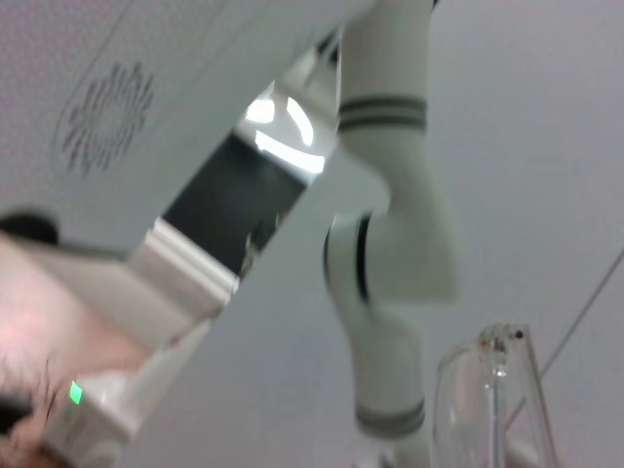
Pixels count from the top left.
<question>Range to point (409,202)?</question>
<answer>about 39 cm</answer>
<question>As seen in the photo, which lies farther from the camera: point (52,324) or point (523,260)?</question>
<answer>point (52,324)</answer>
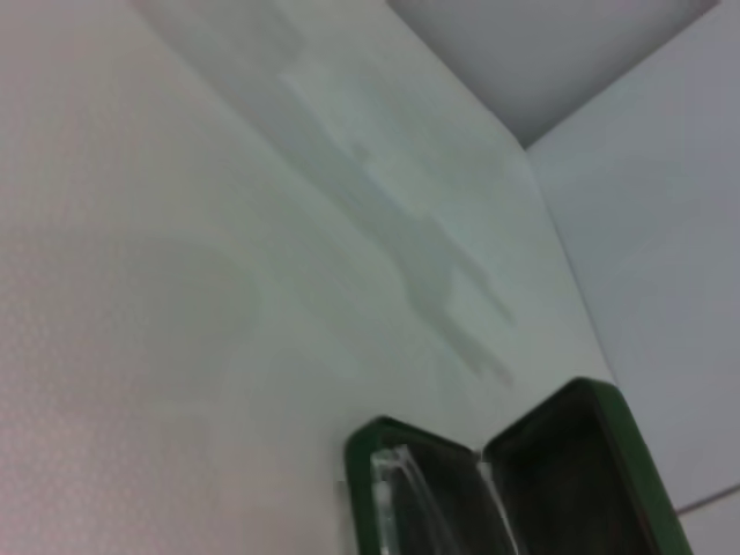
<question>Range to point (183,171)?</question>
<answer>about 25 cm</answer>
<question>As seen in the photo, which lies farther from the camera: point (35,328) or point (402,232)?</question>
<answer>point (402,232)</answer>
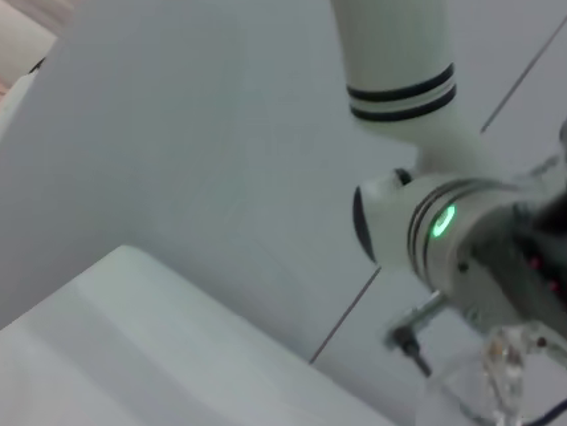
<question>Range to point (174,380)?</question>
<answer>about 56 cm</answer>
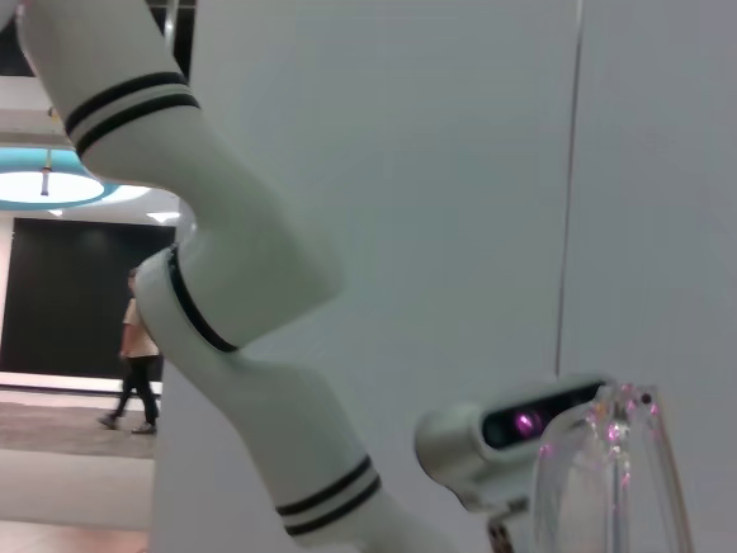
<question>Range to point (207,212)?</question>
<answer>about 38 cm</answer>
